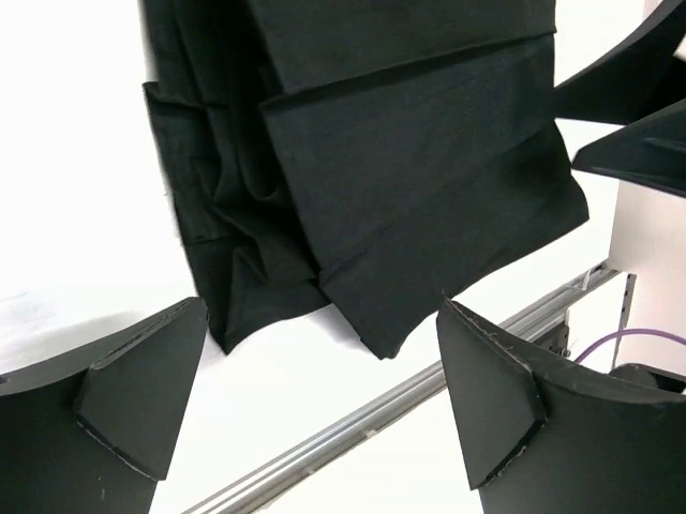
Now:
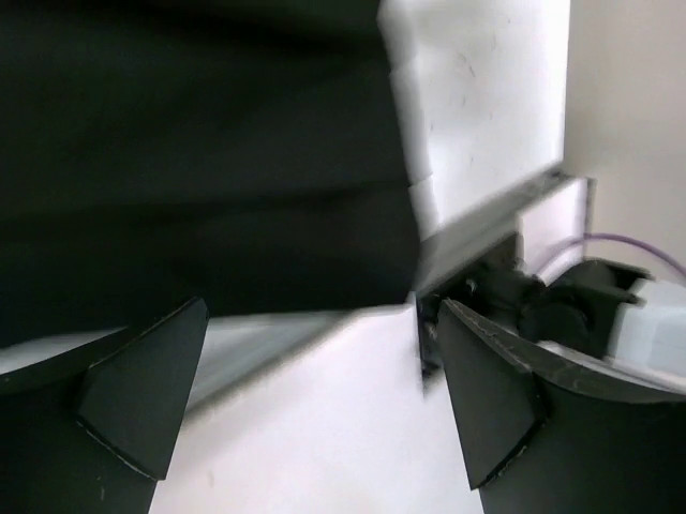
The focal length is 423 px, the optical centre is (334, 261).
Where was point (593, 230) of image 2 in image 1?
[627, 325]
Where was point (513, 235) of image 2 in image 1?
[561, 325]
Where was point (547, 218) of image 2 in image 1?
[589, 311]
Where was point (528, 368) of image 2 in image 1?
on the gripper
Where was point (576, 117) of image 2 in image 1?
[622, 217]
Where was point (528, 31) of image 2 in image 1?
hidden
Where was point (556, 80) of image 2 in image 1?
[610, 190]
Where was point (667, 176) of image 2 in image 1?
out of view
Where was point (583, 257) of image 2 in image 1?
[618, 344]
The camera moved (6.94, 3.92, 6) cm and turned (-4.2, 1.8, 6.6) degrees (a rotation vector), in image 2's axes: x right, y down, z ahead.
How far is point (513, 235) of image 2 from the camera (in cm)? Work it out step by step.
Match in image 1: (561, 325)
Lens distortion: small
Without the rotation = (561, 325) rotated by (4.2, -1.8, -6.6) degrees = (547, 268)
Shift in x = 547 - 513 = 34 px
Pixels from centre = 547 - 334 = 213 px
Depth = (focal length × move right - pixels from centre × move ahead) / shift = (423 × 6.94 - 213 × 6) / 34 = (2935.62 - 1278) / 34 = 1657.62 / 34 = 48.8 cm
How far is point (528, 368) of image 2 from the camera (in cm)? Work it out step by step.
Match in image 1: it moves with the camera, so can't triangulate
Estimated depth ≈ 8.4 cm
